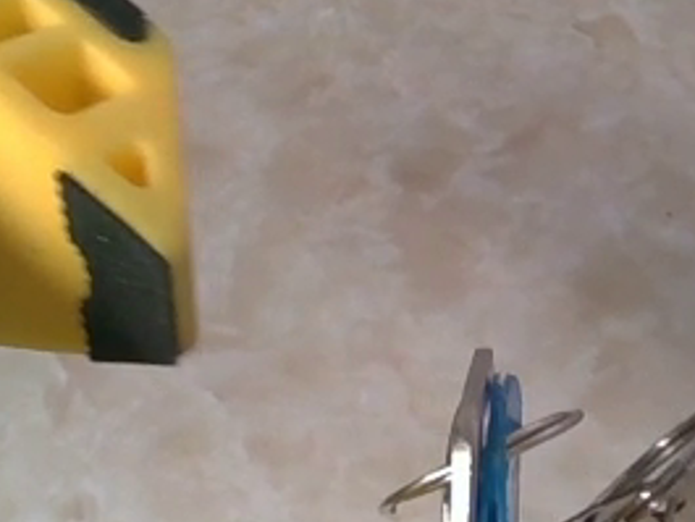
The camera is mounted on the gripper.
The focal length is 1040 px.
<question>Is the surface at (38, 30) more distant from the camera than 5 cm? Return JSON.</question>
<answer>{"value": true}</answer>
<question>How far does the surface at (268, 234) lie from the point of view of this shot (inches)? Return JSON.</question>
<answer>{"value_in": 22.0}</answer>
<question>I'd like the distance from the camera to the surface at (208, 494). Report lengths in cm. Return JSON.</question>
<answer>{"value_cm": 46.3}</answer>
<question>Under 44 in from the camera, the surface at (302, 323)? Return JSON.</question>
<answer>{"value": true}</answer>
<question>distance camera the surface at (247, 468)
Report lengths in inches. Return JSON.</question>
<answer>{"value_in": 18.3}</answer>
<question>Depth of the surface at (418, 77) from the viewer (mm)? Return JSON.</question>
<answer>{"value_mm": 611}</answer>
